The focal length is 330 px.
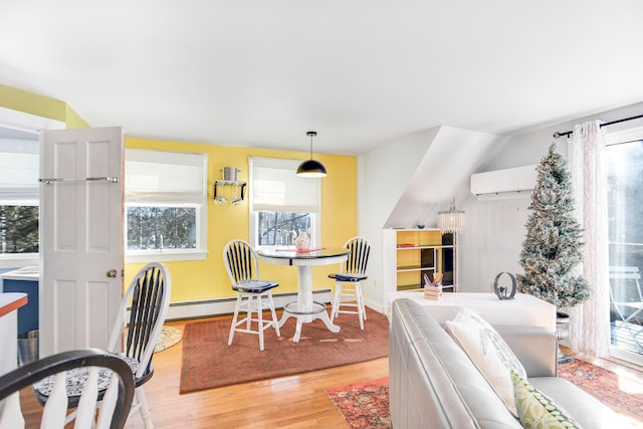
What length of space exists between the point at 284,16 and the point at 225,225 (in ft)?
10.6

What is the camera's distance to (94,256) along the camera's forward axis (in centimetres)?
248

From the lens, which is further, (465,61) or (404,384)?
(465,61)

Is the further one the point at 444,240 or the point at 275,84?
the point at 444,240

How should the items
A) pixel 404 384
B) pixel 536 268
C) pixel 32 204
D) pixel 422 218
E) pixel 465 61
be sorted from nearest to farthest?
pixel 404 384 < pixel 465 61 < pixel 536 268 < pixel 32 204 < pixel 422 218

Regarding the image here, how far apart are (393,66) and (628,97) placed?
2.17m

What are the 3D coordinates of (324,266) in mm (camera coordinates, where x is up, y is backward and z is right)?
(-787, -4988, 38)

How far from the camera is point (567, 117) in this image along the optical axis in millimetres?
3293

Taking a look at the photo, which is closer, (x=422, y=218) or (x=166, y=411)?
(x=166, y=411)

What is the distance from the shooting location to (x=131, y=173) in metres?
4.02

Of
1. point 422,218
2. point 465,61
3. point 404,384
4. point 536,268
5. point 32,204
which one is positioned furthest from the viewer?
point 422,218

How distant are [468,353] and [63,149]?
3.04m

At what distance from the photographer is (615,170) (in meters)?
3.13

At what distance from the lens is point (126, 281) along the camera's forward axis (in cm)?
404

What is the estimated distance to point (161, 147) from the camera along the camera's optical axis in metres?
4.19

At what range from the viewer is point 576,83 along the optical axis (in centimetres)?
249

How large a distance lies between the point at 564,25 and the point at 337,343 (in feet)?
10.2

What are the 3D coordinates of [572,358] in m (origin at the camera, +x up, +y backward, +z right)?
(-1.31, -3.01, 2.28)

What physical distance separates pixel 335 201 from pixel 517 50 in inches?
132

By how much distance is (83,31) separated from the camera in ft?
5.81

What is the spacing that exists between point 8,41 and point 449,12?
240cm

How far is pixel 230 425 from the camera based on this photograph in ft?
6.85

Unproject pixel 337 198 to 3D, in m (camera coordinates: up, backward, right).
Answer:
(0.25, -5.13, 0.24)
